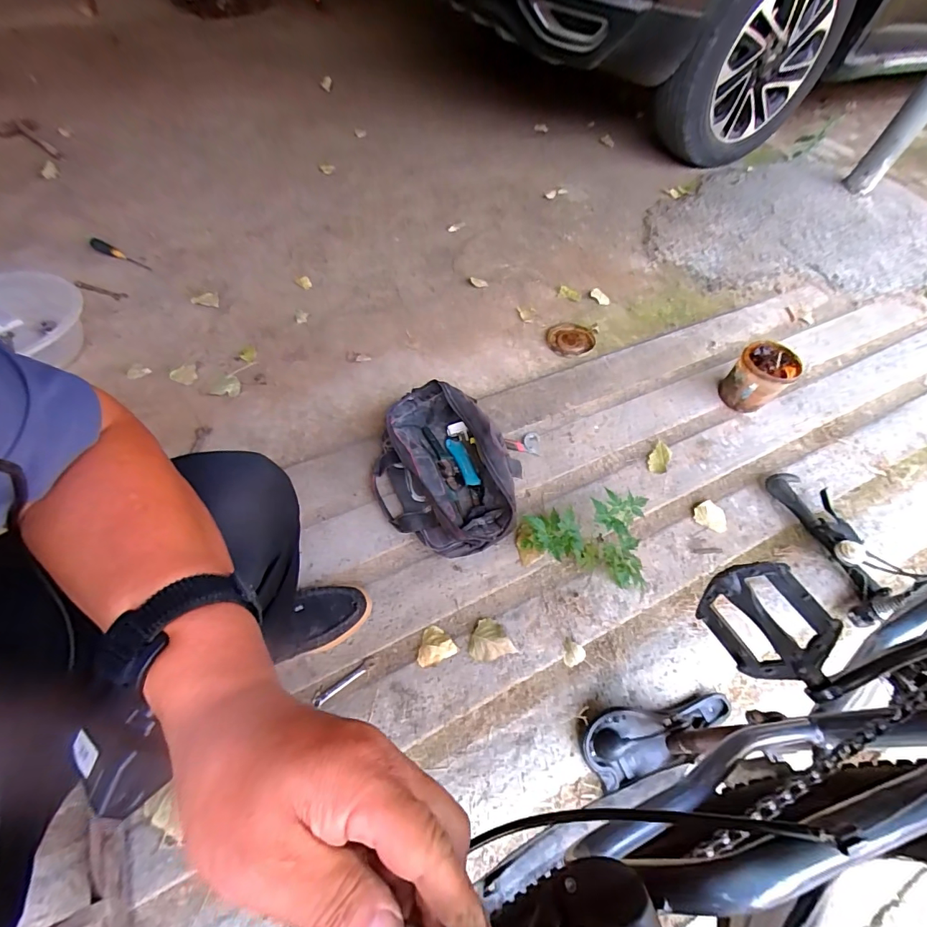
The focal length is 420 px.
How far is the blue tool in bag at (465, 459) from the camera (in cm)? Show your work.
Edges: (450, 437), (476, 487)
Actual size ≈ 12.4 cm
Apparent size = sqrt((476 - 450)^2 + (487 - 437)^2) = 56 px
Depth = focal length * actual size / apparent size = 420 * 12.4 / 56 = 93.0 cm
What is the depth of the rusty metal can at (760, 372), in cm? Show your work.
Edges: (727, 407), (788, 347)
Actual size ≈ 20.8 cm
Apparent size = sqrt((788 - 727)^2 + (407 - 347)^2) = 86 px
Depth = focal length * actual size / apparent size = 420 * 20.8 / 86 = 101.6 cm
